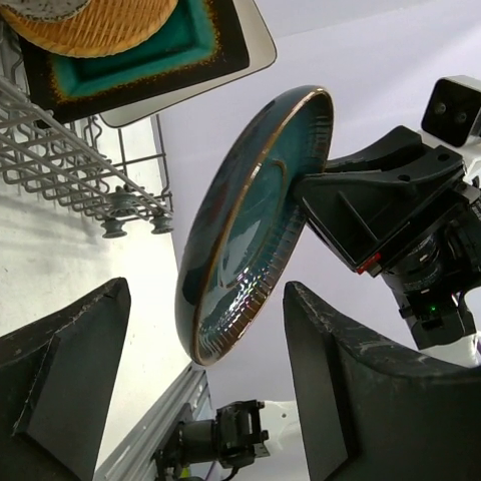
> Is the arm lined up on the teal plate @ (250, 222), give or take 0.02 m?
No.
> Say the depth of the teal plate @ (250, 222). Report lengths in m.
0.22 m.
